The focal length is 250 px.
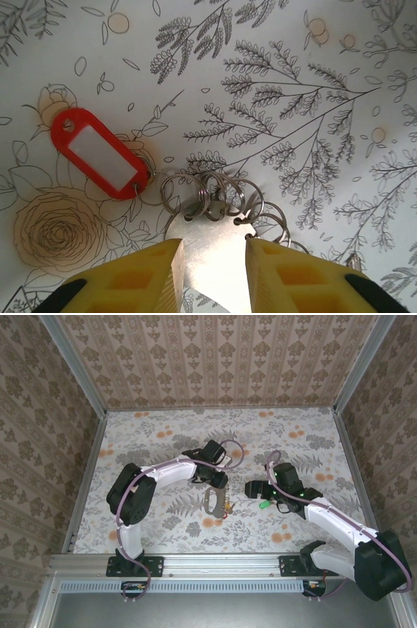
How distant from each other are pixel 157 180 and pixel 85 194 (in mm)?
33

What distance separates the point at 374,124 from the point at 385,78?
2.7 cm

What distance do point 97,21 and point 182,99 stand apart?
5.0 centimetres

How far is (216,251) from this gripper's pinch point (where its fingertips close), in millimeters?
38

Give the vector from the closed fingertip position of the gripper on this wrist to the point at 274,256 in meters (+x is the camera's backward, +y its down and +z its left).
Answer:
(0.019, -0.005, -0.017)

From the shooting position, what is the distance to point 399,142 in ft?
0.483

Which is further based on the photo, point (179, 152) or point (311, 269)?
point (179, 152)

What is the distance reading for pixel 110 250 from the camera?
0.394 ft

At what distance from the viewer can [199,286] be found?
0.129 m

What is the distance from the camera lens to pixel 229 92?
0.126 metres

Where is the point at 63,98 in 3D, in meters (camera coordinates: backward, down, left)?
(-0.111, -0.026, 0.065)

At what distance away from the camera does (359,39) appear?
137mm

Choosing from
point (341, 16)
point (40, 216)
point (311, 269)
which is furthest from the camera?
point (341, 16)

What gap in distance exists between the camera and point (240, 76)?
0.126 metres

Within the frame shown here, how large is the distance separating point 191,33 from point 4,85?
0.084m

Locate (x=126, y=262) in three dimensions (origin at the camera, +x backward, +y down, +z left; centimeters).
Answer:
(-7.3, 3.1, 2.4)

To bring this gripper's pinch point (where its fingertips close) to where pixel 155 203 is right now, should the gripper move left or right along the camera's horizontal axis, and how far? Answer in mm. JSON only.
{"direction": "left", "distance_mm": 28}

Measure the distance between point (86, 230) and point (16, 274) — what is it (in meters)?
0.035

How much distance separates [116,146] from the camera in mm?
112

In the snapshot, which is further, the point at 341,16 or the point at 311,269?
the point at 341,16

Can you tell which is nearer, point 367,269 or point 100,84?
point 100,84

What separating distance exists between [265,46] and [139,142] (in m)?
0.078

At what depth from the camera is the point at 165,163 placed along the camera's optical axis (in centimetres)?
12.2

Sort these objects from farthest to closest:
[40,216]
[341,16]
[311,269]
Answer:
[341,16], [40,216], [311,269]

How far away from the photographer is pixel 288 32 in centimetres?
12.9

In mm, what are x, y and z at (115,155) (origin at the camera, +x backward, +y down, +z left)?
(-116, -1, 44)

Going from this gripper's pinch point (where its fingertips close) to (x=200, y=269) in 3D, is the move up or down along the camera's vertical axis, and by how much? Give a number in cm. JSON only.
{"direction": "down", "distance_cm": 2.3}
